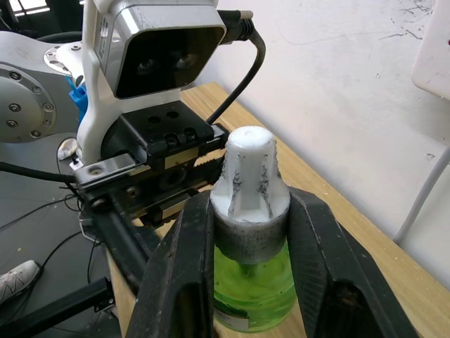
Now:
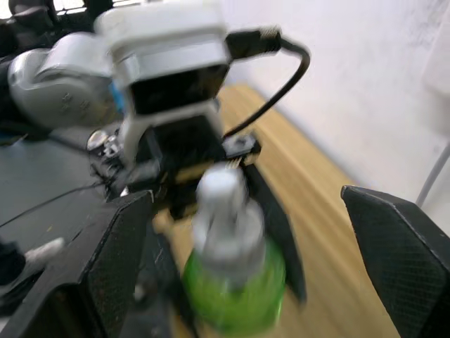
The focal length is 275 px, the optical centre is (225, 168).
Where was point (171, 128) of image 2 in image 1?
moved
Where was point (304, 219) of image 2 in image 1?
hidden
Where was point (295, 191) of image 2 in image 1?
hidden
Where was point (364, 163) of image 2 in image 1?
[348, 170]
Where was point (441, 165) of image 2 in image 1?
[437, 175]
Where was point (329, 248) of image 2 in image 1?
hidden
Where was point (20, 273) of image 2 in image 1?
out of view
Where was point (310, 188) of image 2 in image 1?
hidden
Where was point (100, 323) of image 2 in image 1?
on the gripper
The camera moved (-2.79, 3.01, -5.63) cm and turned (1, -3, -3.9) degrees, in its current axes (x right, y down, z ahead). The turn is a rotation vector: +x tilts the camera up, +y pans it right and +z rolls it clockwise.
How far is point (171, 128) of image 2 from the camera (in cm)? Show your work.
Same point in image 1: it moved, so can't triangulate
Depth ≈ 14.2 cm
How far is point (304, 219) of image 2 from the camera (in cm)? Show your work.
Same point in image 1: hidden, so can't triangulate
Depth ≈ 34.8 cm
